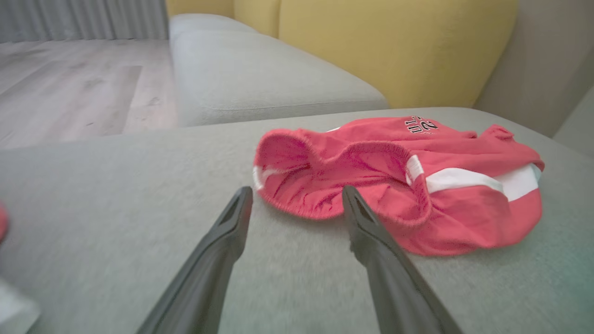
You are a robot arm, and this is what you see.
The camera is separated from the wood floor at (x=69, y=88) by 133.2 centimeters.
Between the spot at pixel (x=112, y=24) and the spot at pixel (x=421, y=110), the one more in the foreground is the spot at pixel (x=421, y=110).
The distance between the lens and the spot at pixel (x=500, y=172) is 22.7 centimeters.
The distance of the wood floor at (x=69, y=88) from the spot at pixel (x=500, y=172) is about 203.9 centimeters.
